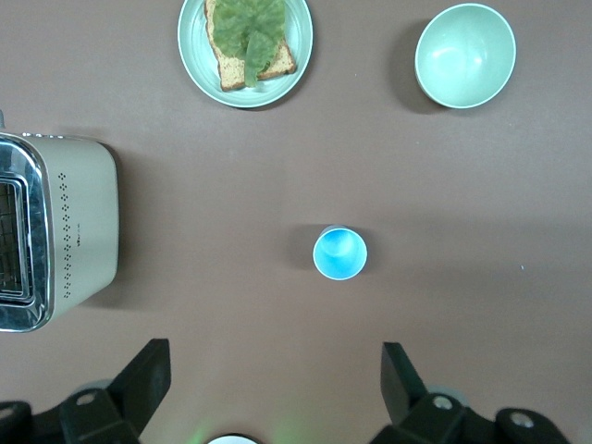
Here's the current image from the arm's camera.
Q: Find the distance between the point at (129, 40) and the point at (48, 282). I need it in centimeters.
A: 37.7 centimeters
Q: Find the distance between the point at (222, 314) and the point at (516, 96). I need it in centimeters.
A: 59.3 centimeters
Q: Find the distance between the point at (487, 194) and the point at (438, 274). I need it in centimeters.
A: 15.1 centimeters
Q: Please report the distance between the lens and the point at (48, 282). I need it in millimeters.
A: 446 millimeters
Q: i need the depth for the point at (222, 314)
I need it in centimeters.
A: 63.1 centimeters
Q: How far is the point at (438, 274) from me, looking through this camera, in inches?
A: 23.7 inches
